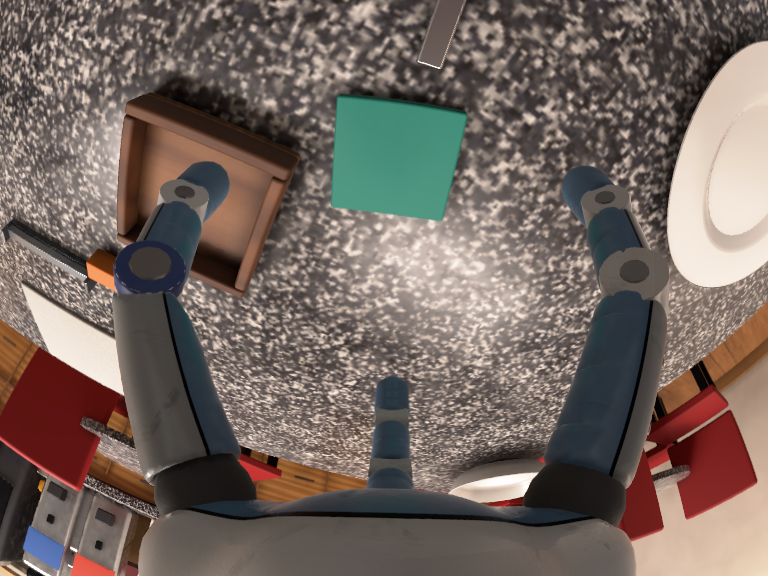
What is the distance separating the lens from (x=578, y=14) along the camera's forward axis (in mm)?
139

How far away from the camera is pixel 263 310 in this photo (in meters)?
0.325

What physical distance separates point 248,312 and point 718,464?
221.8cm

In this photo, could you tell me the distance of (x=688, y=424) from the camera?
1.210 meters

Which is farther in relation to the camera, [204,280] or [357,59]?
[204,280]

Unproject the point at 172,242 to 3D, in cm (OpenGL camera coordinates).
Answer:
(-5.3, 1.1, -7.4)

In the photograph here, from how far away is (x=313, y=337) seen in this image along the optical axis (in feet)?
1.141

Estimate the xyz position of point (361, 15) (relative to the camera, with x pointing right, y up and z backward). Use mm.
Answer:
(-13, 157, -156)

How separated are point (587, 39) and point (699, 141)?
11.7 cm

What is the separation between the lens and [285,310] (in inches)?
12.70

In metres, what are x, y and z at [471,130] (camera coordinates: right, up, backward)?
(0.056, 0.102, -0.202)

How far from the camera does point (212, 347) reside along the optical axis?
1.229 ft

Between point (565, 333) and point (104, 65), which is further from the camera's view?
point (565, 333)

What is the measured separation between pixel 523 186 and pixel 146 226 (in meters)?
0.228

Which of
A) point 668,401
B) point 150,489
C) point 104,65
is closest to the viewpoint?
point 104,65

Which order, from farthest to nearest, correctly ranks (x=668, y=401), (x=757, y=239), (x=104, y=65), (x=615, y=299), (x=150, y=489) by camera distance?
1. (x=668, y=401)
2. (x=150, y=489)
3. (x=757, y=239)
4. (x=104, y=65)
5. (x=615, y=299)

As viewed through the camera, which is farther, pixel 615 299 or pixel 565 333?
pixel 565 333

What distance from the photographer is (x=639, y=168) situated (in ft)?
0.663

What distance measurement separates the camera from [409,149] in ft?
0.669

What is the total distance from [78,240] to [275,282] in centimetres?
24.4

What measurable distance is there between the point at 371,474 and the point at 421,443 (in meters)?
0.441

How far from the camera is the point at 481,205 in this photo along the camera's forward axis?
0.238 m

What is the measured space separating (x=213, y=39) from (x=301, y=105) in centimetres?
7.8
